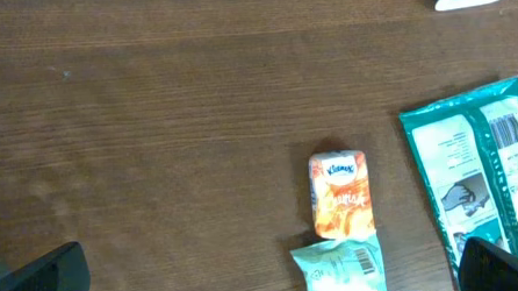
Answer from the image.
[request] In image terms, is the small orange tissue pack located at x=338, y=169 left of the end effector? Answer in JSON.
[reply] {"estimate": false}
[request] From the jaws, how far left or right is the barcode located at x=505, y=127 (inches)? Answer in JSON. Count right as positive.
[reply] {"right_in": 9.4}
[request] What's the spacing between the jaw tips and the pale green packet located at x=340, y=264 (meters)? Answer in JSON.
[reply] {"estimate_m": 0.262}
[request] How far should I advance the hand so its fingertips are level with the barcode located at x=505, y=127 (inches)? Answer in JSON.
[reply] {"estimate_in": 11.0}
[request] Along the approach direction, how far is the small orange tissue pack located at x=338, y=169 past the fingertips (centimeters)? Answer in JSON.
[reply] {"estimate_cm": 22.5}
